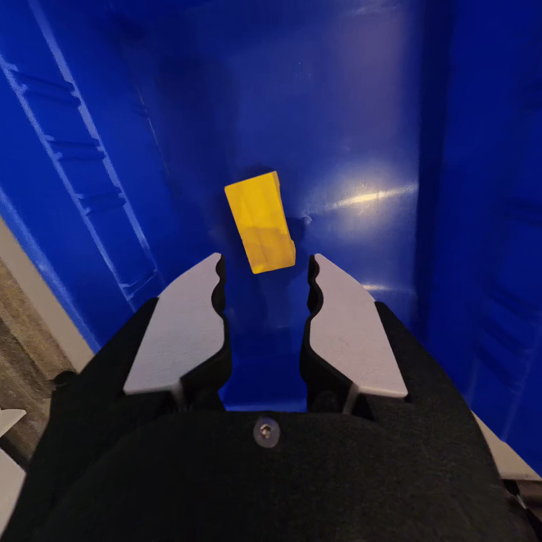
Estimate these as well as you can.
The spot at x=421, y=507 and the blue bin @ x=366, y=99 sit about 0.178 metres from each other.
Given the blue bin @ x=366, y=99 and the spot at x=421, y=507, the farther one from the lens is the blue bin @ x=366, y=99.
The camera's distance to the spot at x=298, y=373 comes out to 0.214 metres.
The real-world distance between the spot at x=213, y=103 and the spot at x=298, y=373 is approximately 0.221 metres.
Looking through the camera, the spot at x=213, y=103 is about 0.147 metres away.
